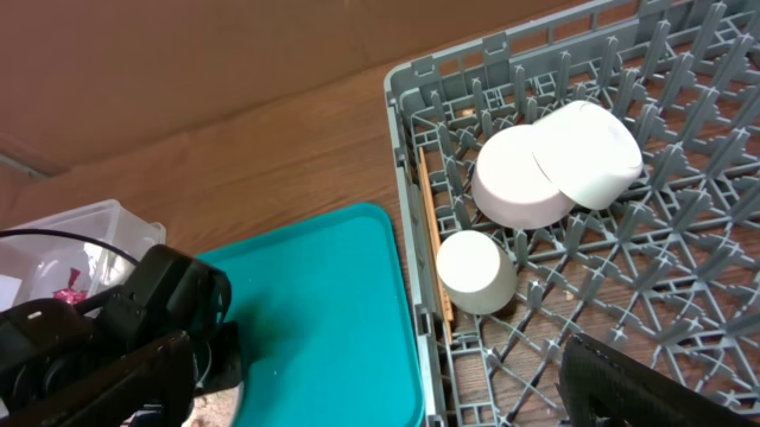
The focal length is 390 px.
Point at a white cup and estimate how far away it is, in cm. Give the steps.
Location: (473, 265)
Opposite edges: (445, 287), (507, 256)
Apparent size = sqrt((507 - 445)^2 + (287 - 256)^2) = 69 px
Actual size: about 6.1 cm
Depth = focal length * actual size / apparent size = 390 * 6.1 / 69 = 34.5 cm
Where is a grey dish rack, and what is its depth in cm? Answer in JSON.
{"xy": [656, 75], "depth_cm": 48.7}
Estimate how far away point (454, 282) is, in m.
0.339
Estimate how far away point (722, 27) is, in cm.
48.1
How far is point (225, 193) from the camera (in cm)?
67.3
